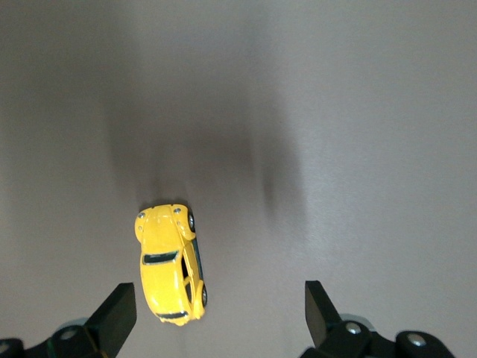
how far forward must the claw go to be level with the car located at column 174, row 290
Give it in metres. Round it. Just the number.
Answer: 0.06
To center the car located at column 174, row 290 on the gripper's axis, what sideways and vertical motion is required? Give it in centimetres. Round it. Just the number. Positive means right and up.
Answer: [-4, -3]
